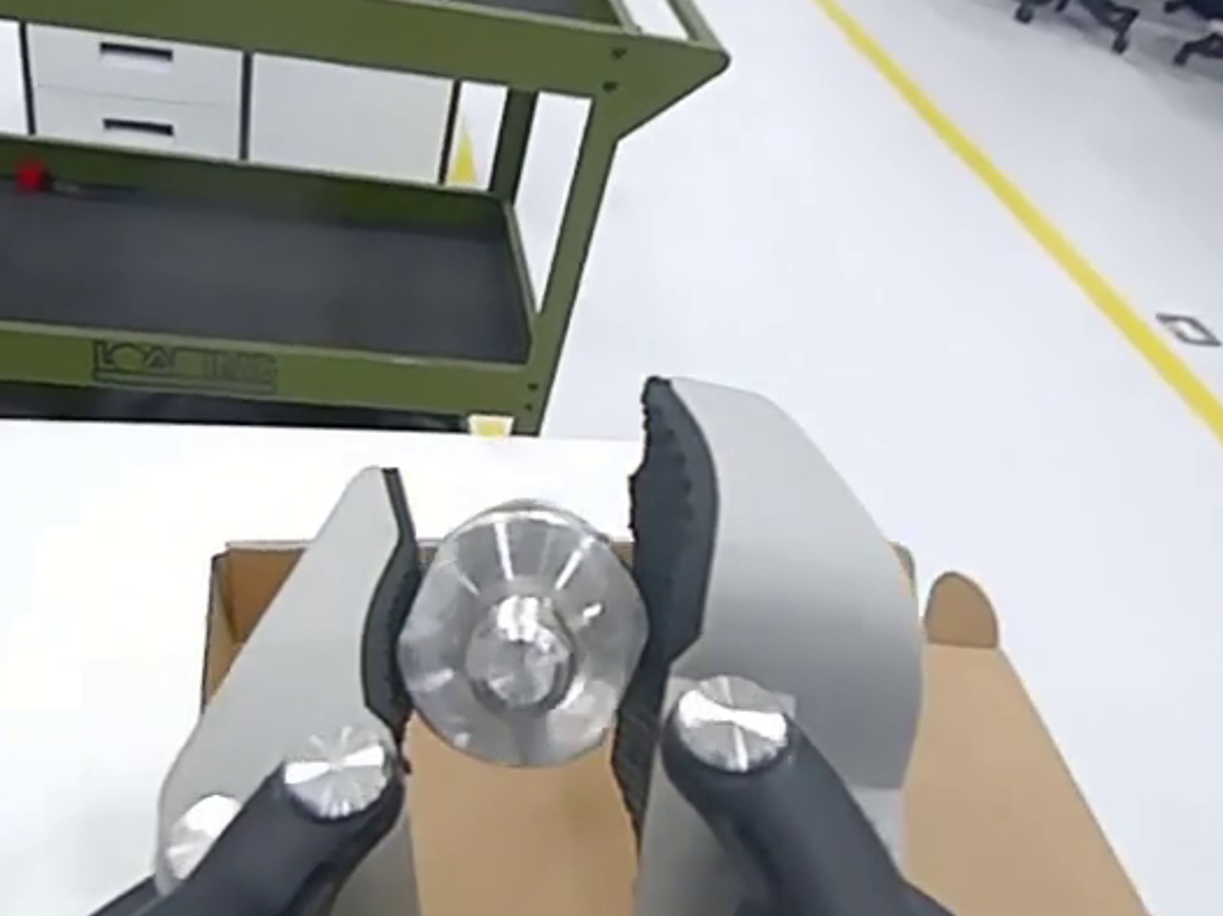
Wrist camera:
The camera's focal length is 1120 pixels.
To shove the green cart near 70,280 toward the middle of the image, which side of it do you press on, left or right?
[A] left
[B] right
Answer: [A] left
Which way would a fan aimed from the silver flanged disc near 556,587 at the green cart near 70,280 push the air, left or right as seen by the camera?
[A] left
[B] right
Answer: [A] left
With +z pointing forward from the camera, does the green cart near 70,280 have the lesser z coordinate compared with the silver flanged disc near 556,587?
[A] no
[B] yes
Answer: [A] no
